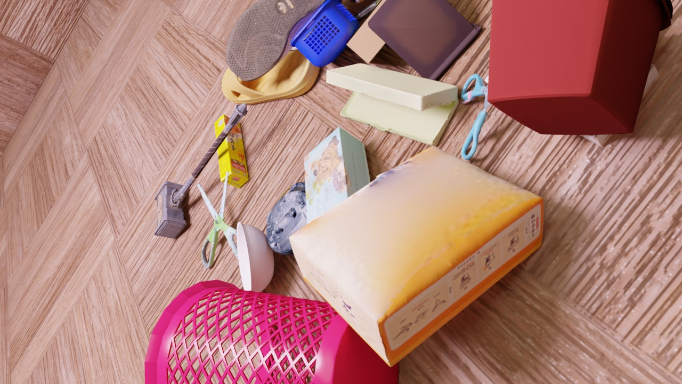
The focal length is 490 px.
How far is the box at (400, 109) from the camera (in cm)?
64.6
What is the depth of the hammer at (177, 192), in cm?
86.2
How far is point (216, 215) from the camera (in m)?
0.79
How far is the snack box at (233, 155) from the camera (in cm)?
87.5
